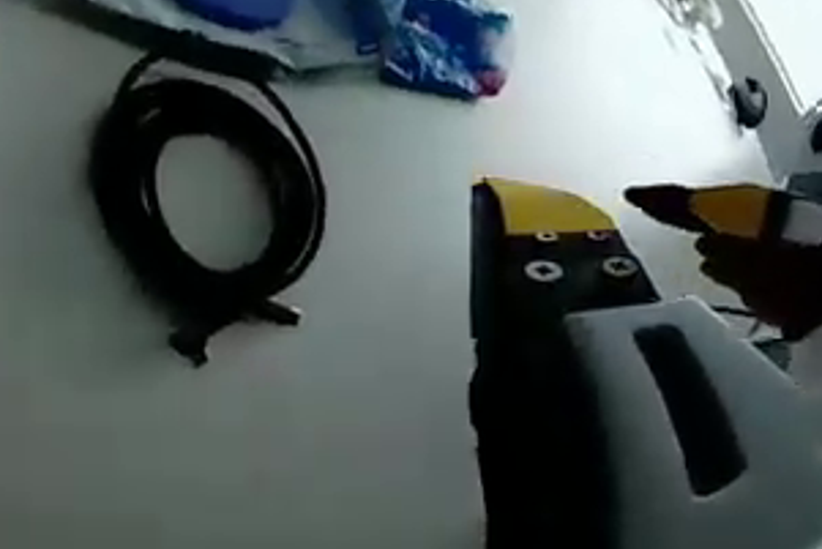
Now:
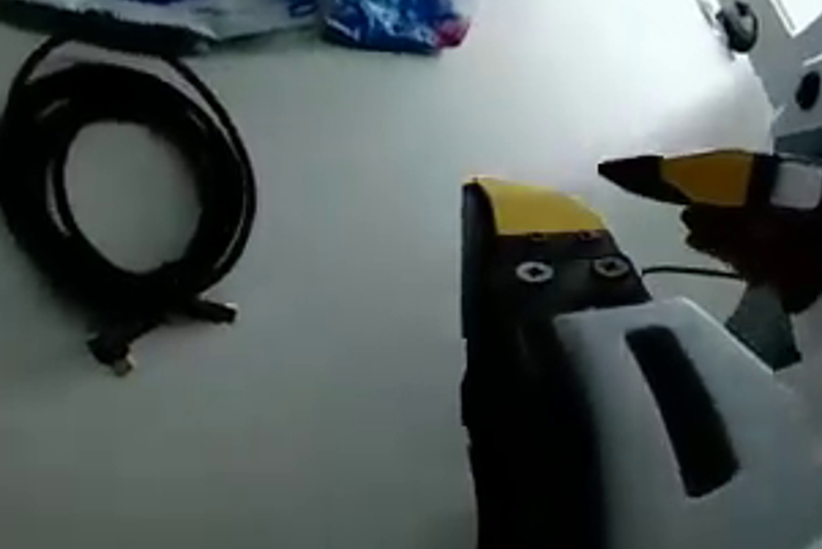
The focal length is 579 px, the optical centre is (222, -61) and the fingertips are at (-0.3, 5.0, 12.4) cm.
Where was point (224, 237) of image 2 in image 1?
[296, 247]
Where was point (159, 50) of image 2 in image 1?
[243, 73]
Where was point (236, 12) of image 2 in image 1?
[311, 45]
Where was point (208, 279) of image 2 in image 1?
[280, 284]
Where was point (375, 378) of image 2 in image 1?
[412, 390]
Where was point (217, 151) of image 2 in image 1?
[291, 169]
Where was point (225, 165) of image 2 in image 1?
[298, 182]
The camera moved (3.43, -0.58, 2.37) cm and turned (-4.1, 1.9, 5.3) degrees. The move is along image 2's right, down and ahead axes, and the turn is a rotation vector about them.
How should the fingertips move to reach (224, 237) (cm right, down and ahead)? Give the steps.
Same point in image 1: (296, 247)
Lens distortion: too large to triangulate
Depth: about 20.1 cm
Right of the camera: about 0.1 cm
Down from the camera: about 11.4 cm
Offset = (right, down, depth) - fingertips = (0.1, 11.4, 20.1) - (-0.3, 5.0, 12.4) = (0.4, 6.4, 7.7) cm
Would closing now pinch that exact spot? no
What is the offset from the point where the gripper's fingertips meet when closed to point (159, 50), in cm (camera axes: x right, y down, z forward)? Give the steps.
Same point in image 1: (243, 73)
Lens distortion: small
With the camera's turn undone = (243, 73) rotated by (4.1, -1.9, -5.3) degrees = (234, 28)
Disparity in x = 234 - 159 = 75 px
Pixels from centre = 234 - 222 = 12 px
Depth = (focal length * move right - pixels from centre * move ahead) / disparity = (579 * 3.43 - 12 * 2.37) / 75 = (1985.97 - 28.44) / 75 = 1957.53 / 75 = 26.1 cm
Right of the camera = (x - centre x) * depth / focal length = (159 - 222) * 26.1 / 579 = -2.8 cm
Down from the camera = (y - centre y) * depth / focal length = (50 - (-61)) * 26.1 / 579 = 5.0 cm
Offset = (right, down, depth) - fingertips = (-2.8, 5.0, 26.1) - (-0.3, 5.0, 12.4) = (-2.5, 0.0, 13.7) cm
Would closing now pinch that exact spot? no
